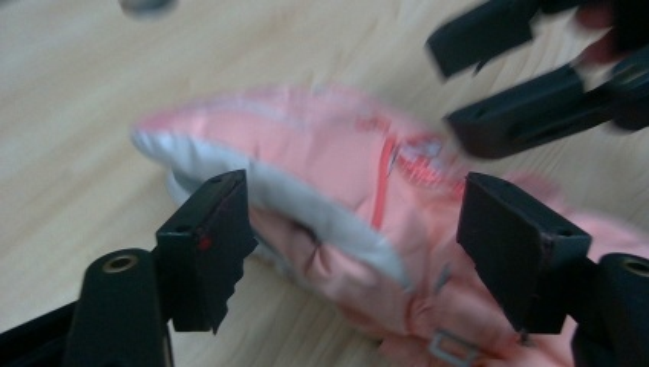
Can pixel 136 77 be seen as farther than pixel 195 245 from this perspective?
Yes

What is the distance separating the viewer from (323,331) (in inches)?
6.72

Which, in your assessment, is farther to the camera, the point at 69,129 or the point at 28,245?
the point at 69,129

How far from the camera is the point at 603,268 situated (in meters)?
0.06

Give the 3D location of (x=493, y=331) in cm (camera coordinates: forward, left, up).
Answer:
(8.8, -4.5, -3.9)

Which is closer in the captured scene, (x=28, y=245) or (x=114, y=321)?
(x=114, y=321)

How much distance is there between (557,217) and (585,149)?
0.20 meters

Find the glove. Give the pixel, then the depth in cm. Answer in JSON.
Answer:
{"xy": [329, 176], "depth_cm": 11.1}

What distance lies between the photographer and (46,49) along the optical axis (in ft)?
0.82

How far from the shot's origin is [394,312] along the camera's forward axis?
0.12m

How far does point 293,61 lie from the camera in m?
0.25

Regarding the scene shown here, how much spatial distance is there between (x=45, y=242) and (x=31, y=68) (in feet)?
0.47

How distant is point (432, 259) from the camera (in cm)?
10.3

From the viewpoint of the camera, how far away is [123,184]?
0.20 m

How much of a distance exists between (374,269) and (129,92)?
0.725 feet

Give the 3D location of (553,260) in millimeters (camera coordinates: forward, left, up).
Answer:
(64, -45, -15)

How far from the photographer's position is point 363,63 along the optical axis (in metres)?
0.25
